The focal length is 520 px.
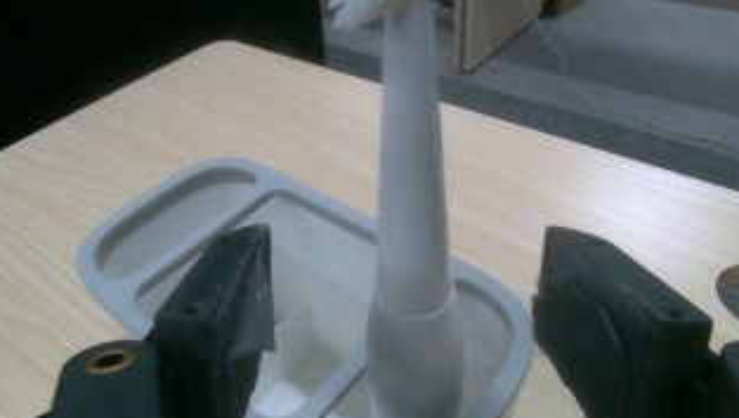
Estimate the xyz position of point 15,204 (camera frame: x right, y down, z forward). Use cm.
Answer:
(-27.0, -0.4, 38.4)

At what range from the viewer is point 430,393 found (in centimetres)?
11.4

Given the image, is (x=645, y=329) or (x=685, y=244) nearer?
(x=645, y=329)

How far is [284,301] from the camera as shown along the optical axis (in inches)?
10.01

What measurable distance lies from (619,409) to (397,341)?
4.4 cm

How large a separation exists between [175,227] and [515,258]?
0.648ft

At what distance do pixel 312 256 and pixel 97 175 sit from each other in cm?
27.3

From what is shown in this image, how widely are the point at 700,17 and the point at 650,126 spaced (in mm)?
786

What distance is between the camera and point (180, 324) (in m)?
0.07

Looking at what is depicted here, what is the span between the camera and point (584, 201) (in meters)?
0.34

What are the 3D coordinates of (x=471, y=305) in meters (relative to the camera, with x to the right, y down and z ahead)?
(0.031, 0.030, 0.159)

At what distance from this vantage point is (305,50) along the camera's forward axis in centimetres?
136.1

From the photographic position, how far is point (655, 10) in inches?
79.18

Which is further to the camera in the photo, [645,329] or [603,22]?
[603,22]

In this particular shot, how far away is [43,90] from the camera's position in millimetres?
924

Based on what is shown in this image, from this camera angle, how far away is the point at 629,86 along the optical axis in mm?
1631

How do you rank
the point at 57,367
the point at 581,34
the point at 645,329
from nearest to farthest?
the point at 645,329
the point at 57,367
the point at 581,34

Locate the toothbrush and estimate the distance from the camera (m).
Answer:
(414, 237), 0.090 m
